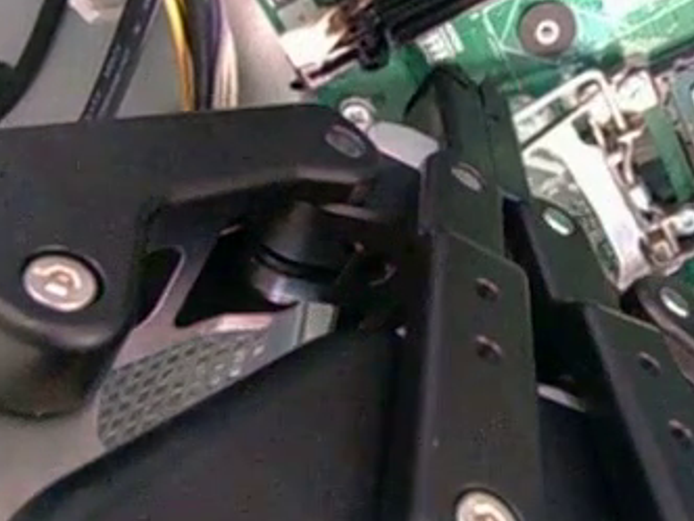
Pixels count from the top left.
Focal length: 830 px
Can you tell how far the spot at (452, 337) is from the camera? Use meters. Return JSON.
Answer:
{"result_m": 0.083}
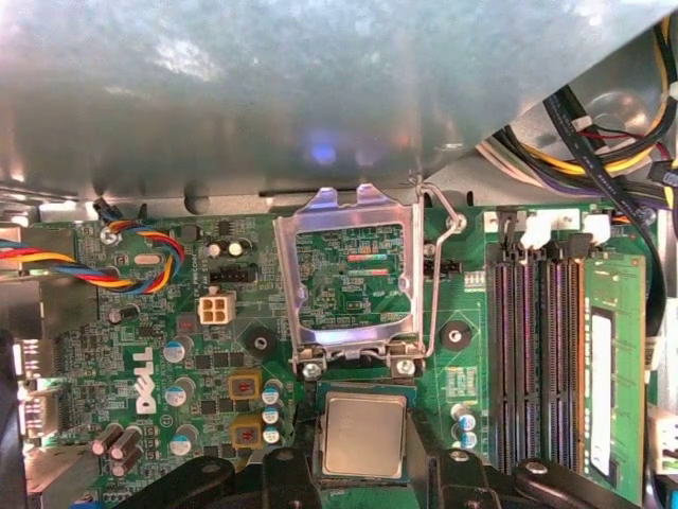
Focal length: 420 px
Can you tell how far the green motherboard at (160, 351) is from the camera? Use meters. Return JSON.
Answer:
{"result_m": 0.164}
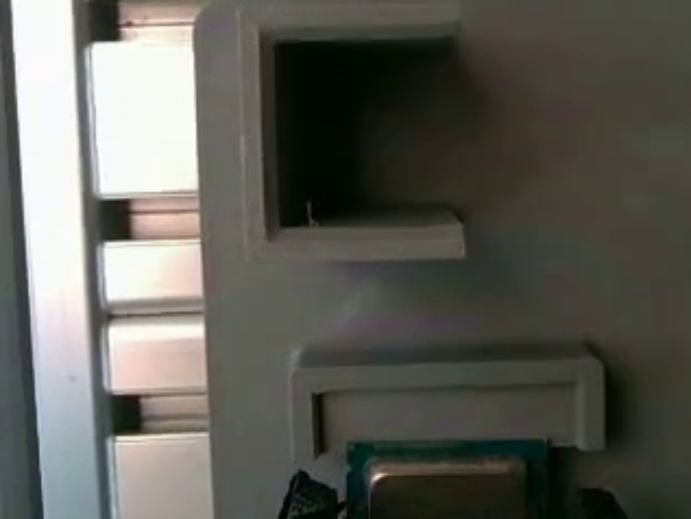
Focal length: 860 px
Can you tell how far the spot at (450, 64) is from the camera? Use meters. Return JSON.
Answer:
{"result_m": 0.163}
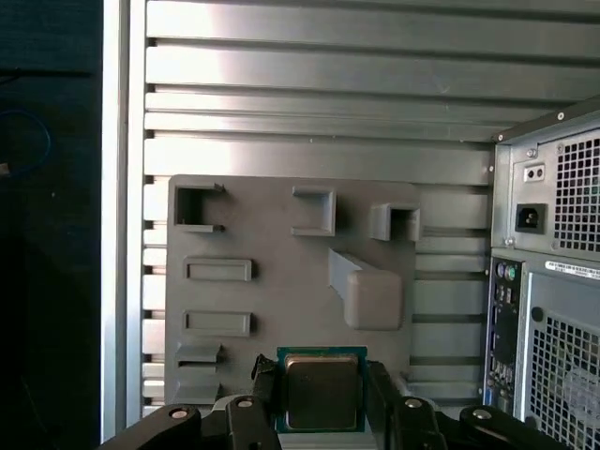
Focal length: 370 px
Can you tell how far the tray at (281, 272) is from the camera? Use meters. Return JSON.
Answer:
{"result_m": 0.325}
